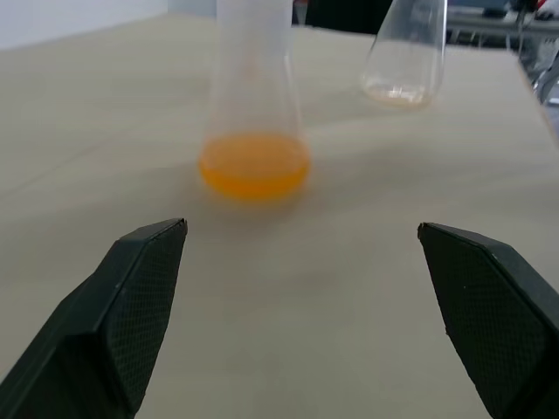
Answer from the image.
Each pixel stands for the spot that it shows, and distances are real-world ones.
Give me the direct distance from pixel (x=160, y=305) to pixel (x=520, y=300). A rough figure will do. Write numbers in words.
Three inches.

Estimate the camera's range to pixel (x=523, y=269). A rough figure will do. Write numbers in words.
Three inches.

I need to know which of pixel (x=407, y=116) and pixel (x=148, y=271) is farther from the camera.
Pixel (x=407, y=116).

